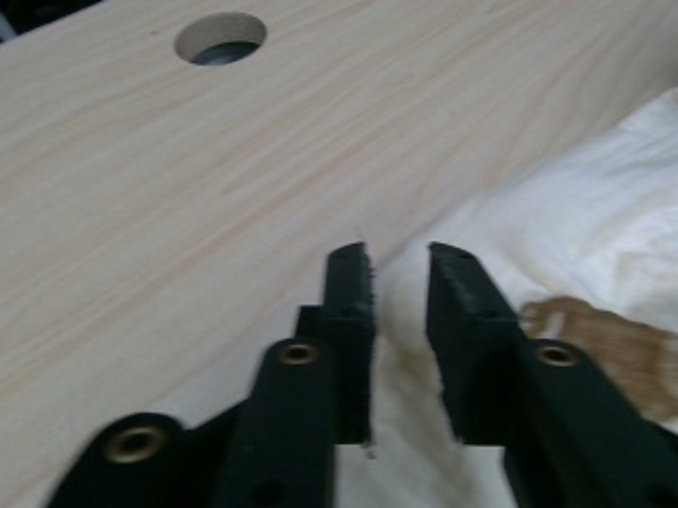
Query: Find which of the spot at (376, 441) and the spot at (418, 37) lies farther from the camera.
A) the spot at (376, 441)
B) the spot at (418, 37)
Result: B)
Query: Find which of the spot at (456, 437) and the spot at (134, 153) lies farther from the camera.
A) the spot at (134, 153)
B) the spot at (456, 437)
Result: A)
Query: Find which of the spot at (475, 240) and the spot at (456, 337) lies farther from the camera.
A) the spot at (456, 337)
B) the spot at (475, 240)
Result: B)
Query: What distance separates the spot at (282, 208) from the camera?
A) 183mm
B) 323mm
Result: A)
